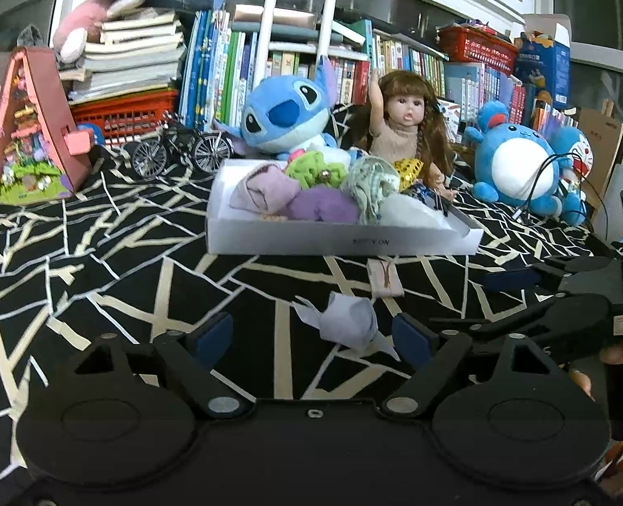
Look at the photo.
Compute the depth of the white tray near column 341, row 244 in camera coordinates. Reply in plain English.
I'd estimate 27.9 cm.

Relative to the camera, is the doll near column 403, row 124 farther off than the blue Stitch plush near column 284, row 112? Reply YES or NO.
YES

Depth-wise, how much farther is the blue round plush near column 516, row 161 than the point at column 255, row 416? Reply in plain English.
The blue round plush near column 516, row 161 is 42.5 cm farther back.

In this photo, does the point at column 125, row 331 lie less than 6.9 cm from the point the shot was taken from? Reply YES or NO.
NO

distance from camera to the toy bicycle near column 176, row 149? Reply in plain English.
Somewhere near 44.8 cm.

